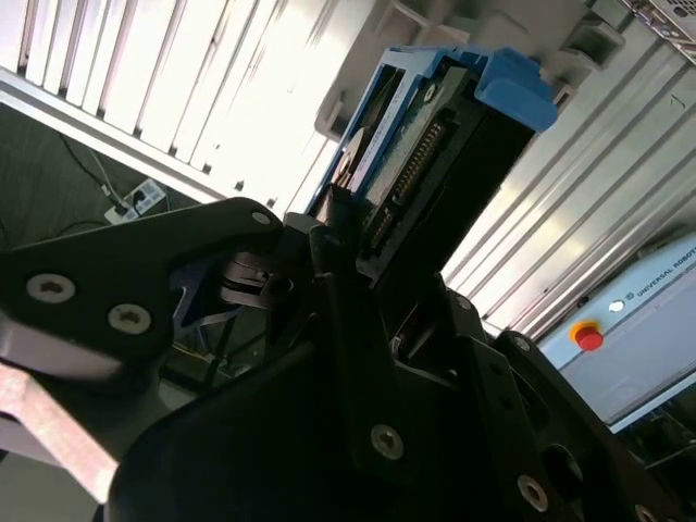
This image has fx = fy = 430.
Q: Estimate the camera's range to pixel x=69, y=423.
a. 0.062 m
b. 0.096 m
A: a
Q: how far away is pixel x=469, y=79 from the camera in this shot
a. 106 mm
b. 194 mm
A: a
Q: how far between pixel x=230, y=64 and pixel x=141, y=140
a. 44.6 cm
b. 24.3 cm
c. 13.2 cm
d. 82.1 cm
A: c
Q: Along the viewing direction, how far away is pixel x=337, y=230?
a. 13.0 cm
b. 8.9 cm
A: a
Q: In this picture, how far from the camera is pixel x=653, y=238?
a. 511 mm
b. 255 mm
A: a
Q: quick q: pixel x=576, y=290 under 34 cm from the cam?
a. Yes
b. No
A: b
